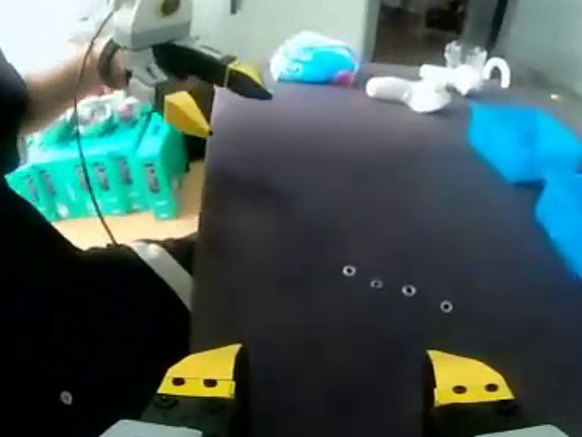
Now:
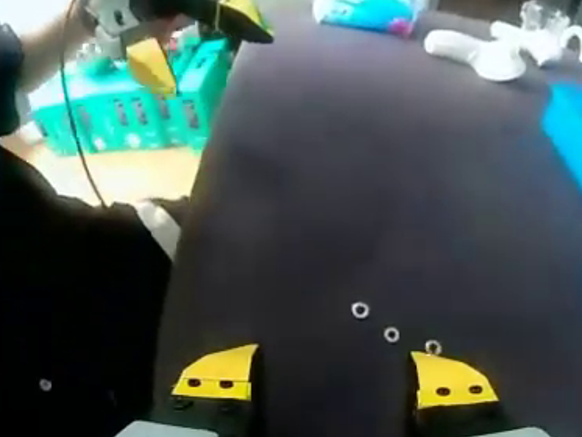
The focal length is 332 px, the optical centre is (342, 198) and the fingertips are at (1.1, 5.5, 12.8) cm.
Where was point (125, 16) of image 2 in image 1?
[155, 71]
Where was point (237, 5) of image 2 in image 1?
[243, 68]
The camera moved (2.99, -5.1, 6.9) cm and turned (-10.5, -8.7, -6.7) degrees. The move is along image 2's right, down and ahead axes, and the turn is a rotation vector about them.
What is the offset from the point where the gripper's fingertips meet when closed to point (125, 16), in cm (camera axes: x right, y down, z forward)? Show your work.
Match in image 1: (155, 71)
Lens distortion: too large to triangulate
Depth ≈ 16.7 cm
Right of the camera ≈ -15.1 cm
Down from the camera ≈ -12.6 cm
From the fingertips = (right, down, depth) - fingertips = (-15.1, -12.6, 16.7) - (1.1, 5.5, 12.8) = (-16.2, -18.1, 3.9) cm
Between the fingers? no
